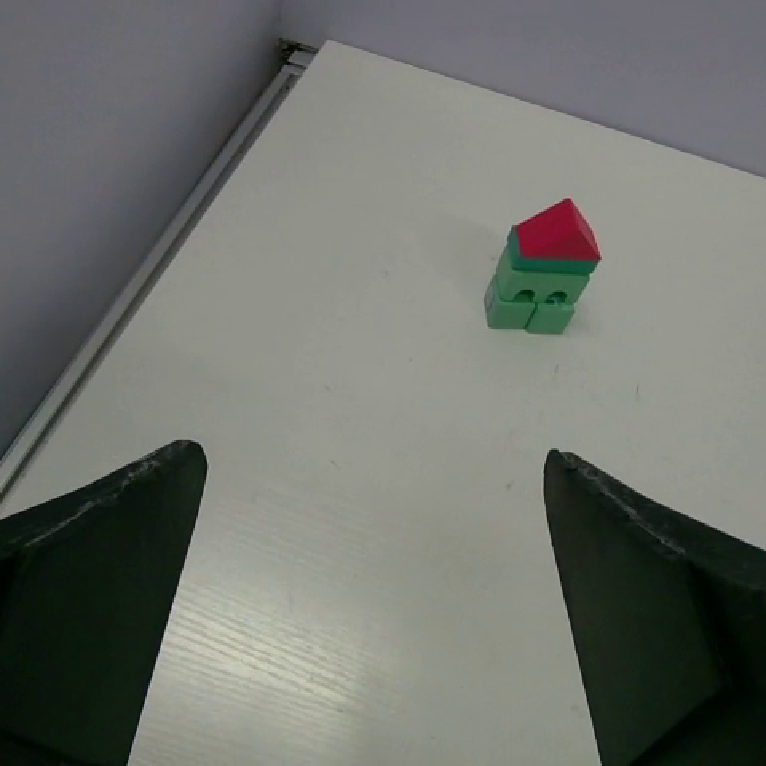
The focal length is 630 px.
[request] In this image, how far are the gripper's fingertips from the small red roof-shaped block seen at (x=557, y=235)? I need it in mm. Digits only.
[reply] 314
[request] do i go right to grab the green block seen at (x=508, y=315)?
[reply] Yes.
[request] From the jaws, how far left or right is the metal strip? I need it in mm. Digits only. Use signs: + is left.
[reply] +211
